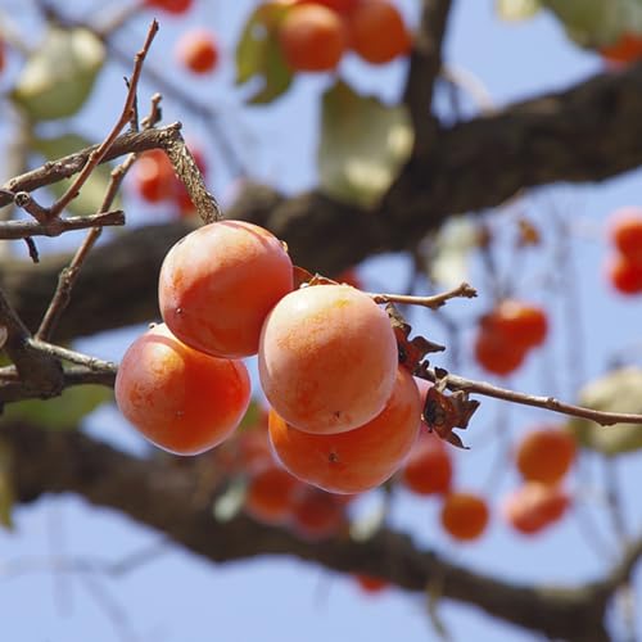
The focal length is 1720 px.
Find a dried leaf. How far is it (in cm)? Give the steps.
Location: (407, 344)
Edges: (387, 304), (421, 360)
Apparent size = sqrt((421 - 387)**2 + (360 - 304)**2) = 66 px
True size ~ 2.6 cm
Distance = focal length * true size / apparent size = 1720 * 2.6 / 66 = 67.8 cm
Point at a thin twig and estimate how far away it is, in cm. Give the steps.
Location: (90, 238)
Edges: (39, 338), (159, 96)
Apparent size = sqrt((159 - 39)**2 + (338 - 96)**2) = 270 px
True size ~ 12.1 cm
Distance = focal length * true size / apparent size = 1720 * 12.1 / 270 = 77.1 cm
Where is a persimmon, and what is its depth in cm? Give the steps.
Location: (353, 446)
Edges: (285, 468), (419, 421)
Apparent size = sqrt((419 - 285)**2 + (468 - 421)**2) = 142 px
True size ~ 5.6 cm
Distance = focal length * true size / apparent size = 1720 * 5.6 / 142 = 67.8 cm
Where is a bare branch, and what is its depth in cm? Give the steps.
Location: (113, 134)
Edges: (54, 216), (157, 23)
Apparent size = sqrt((157 - 54)**2 + (216 - 23)**2) = 219 px
True size ~ 8.6 cm
Distance = focal length * true size / apparent size = 1720 * 8.6 / 219 = 67.5 cm
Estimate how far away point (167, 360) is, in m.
0.697
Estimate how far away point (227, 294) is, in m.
0.664
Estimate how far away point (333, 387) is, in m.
0.643
